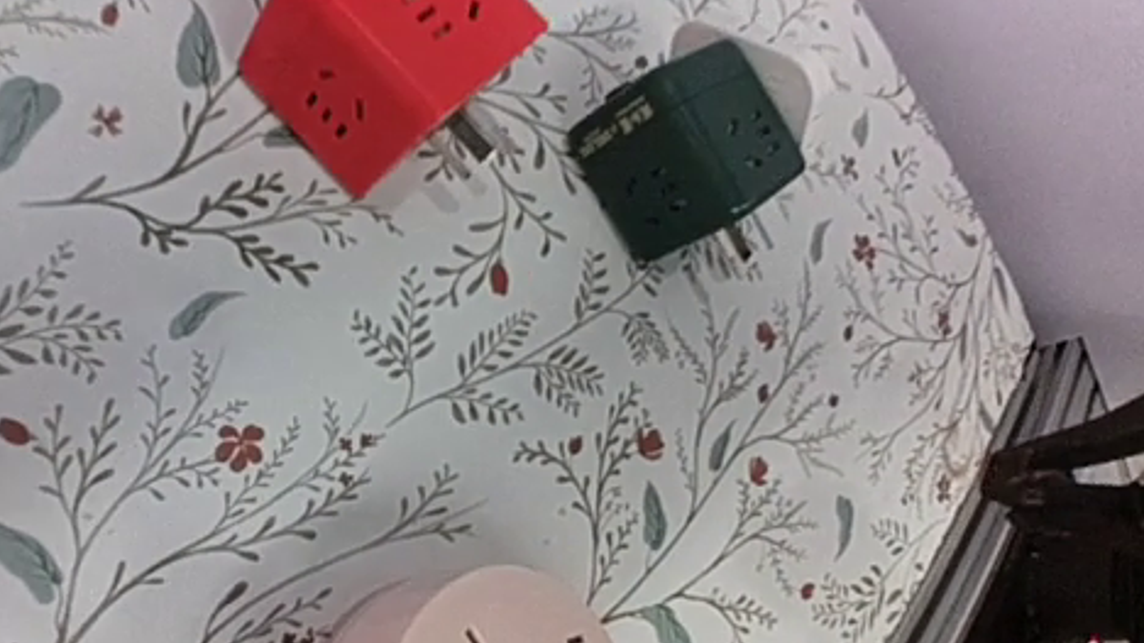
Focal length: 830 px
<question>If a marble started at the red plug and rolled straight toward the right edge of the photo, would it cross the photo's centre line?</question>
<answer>yes</answer>
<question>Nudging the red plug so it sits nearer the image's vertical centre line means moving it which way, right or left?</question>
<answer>right</answer>
